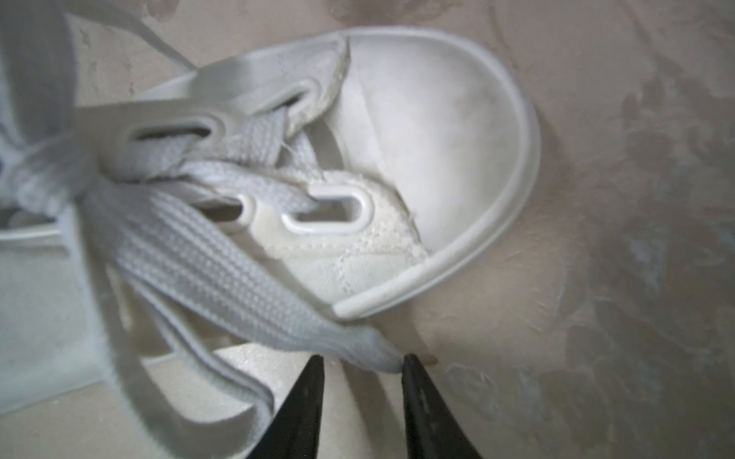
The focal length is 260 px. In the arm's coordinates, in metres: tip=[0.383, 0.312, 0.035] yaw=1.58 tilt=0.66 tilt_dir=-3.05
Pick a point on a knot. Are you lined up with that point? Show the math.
Knot: at (62, 176)
Where the gripper would land, going straight down: (361, 372)
Error right in the picture ≈ -0.054 m
Error up in the picture ≈ 0.049 m
Picture right, in the arm's axes = (cos(yaw), sin(yaw)) = (cos(1.58), sin(1.58)) = (-0.009, 1.000)
Picture up, in the arm's axes = (-sin(yaw), cos(yaw)) = (-1.000, -0.009)
Move = error right * picture right + error up * picture up = -0.054 * (-0.009, 1.000) + 0.049 * (-1.000, -0.009) = (-0.049, -0.054) m
New position = tip + move = (0.383, 0.312) + (-0.049, -0.054) = (0.334, 0.258) m
Distance to move = sqrt((-0.049)^2 + (-0.054)^2) = 0.073 m
Lined up (within 0.02 m)? 0.073 >= 0.02, so no
